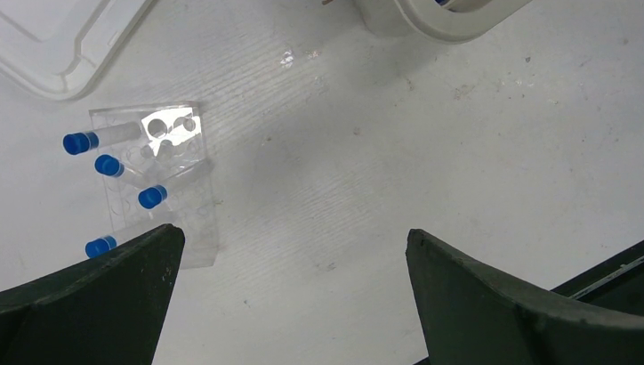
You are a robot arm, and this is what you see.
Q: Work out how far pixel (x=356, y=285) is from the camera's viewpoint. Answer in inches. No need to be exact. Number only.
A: 14
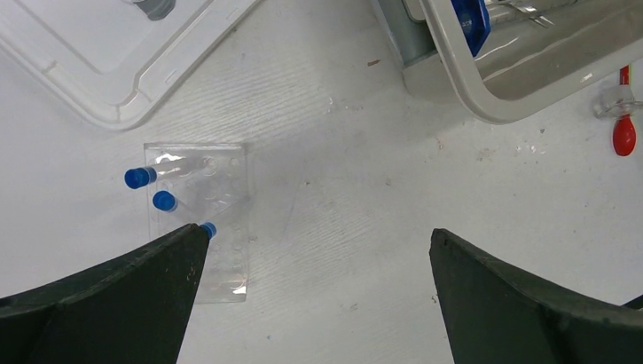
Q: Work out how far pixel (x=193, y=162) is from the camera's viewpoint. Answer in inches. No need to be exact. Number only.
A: 13
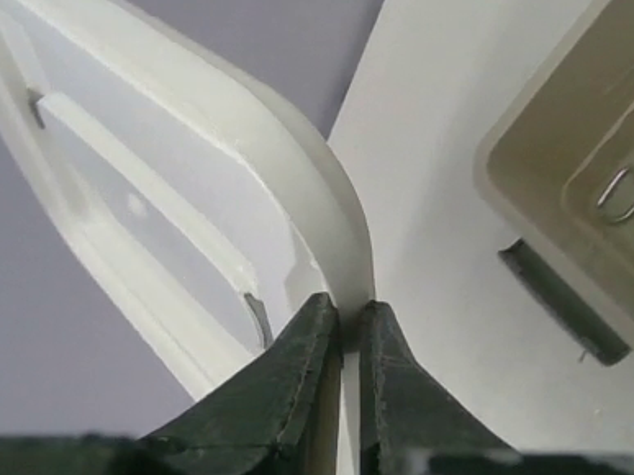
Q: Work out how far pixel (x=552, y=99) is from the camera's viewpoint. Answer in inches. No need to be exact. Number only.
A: 18
